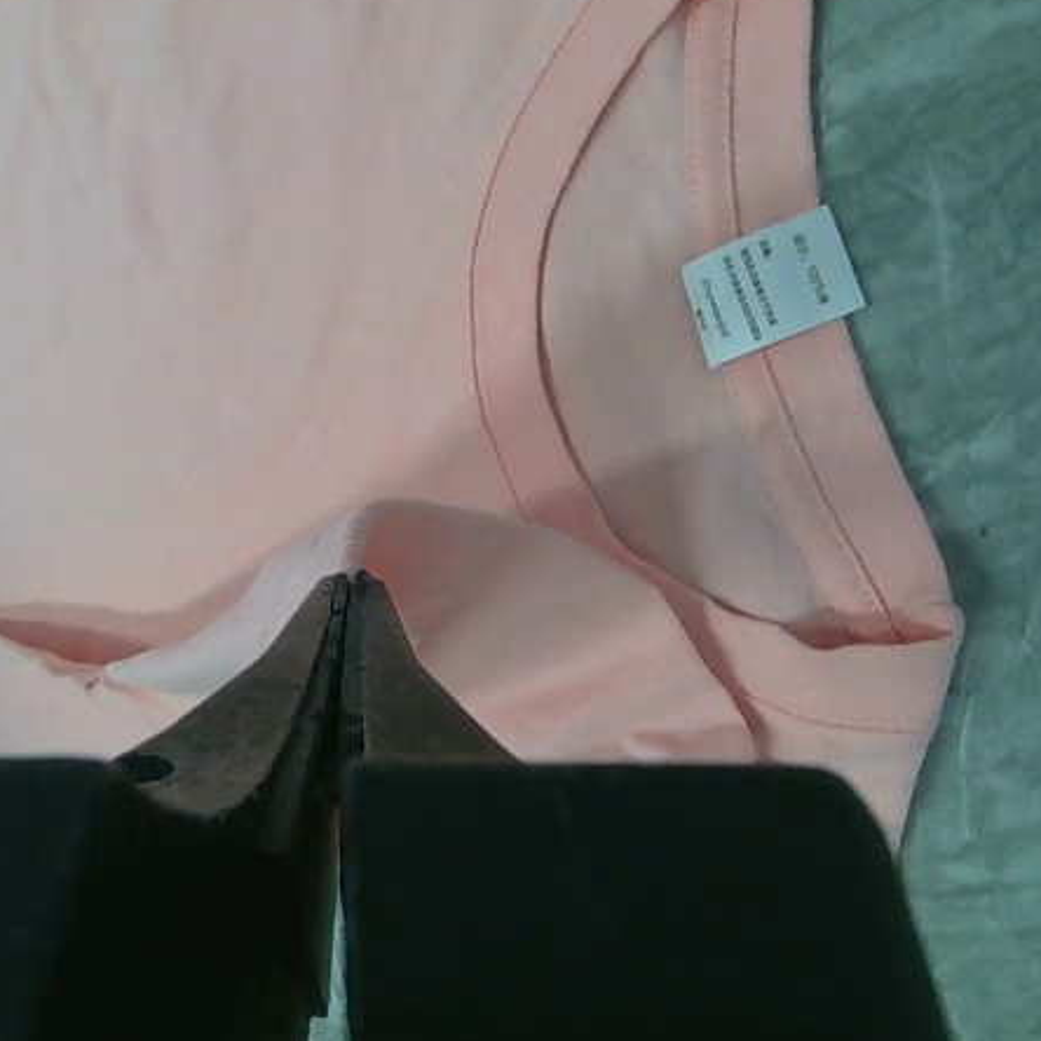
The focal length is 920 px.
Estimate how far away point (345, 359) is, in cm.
28.6
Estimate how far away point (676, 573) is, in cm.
24.0
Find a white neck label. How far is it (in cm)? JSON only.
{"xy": [772, 287], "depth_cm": 21.0}
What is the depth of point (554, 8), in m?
0.228
